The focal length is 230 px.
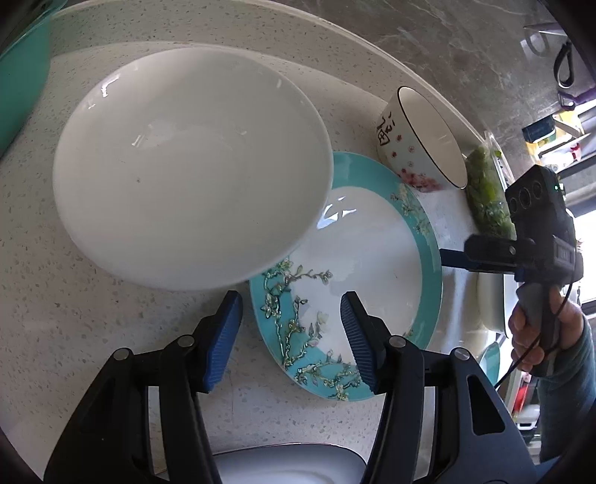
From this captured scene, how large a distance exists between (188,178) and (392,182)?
0.518ft

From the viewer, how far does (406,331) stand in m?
0.16

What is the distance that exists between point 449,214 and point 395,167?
14.3 cm

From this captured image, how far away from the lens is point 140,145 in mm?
101

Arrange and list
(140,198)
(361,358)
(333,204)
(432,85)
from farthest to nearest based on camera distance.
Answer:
1. (432,85)
2. (333,204)
3. (140,198)
4. (361,358)

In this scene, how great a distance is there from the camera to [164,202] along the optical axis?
0.11 m

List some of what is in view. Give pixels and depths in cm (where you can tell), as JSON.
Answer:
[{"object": "teal-rimmed floral plate", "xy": [369, 260], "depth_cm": 15.9}, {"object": "large white bowl", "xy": [189, 164], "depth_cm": 11.7}, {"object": "teal container", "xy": [19, 74]}, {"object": "speckled counter", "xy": [55, 317]}]

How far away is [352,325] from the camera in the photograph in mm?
89

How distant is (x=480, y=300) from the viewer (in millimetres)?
233

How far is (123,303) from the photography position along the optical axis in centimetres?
8.9

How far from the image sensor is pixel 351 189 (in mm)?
162

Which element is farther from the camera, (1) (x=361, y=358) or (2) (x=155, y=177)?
(2) (x=155, y=177)

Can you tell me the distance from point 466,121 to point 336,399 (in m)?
0.43

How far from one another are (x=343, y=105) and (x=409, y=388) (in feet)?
0.77

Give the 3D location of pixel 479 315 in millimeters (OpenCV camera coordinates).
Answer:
(299, 113, 257)

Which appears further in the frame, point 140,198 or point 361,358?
point 140,198

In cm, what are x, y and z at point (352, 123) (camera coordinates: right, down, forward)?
(6.0, -11.7, 19.4)

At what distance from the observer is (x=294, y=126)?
10.0cm
